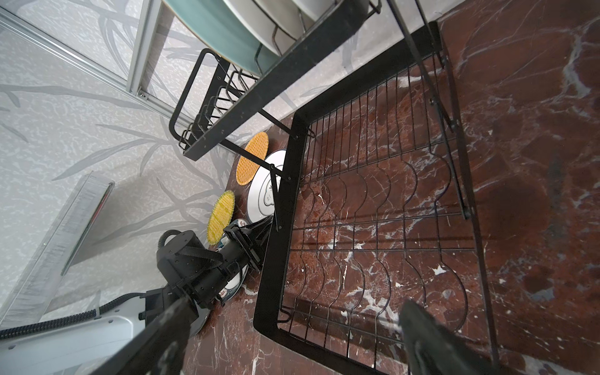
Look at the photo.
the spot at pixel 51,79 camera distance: 613 mm
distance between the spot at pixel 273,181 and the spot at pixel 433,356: 338 mm
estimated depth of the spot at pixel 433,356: 73 mm
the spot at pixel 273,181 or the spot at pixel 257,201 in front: the spot at pixel 273,181
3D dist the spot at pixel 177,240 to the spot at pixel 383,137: 396 mm
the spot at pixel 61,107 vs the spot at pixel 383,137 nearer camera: the spot at pixel 383,137
